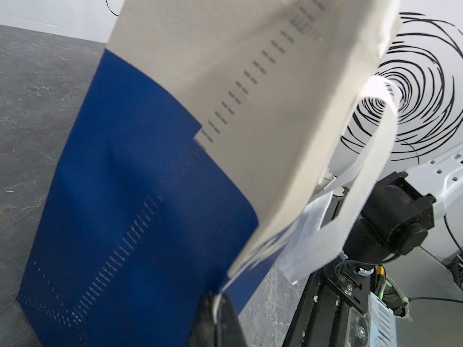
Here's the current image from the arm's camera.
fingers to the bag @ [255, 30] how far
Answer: about 9.2 centimetres
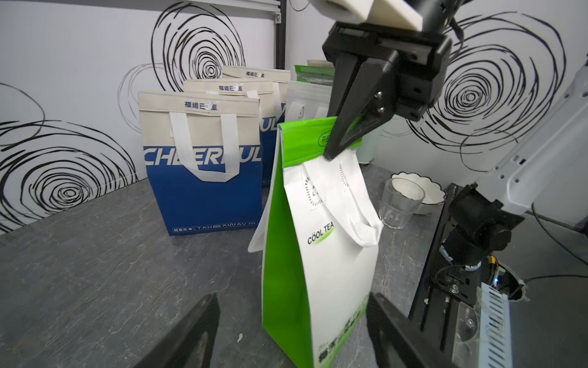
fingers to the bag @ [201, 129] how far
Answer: about 33.7 centimetres
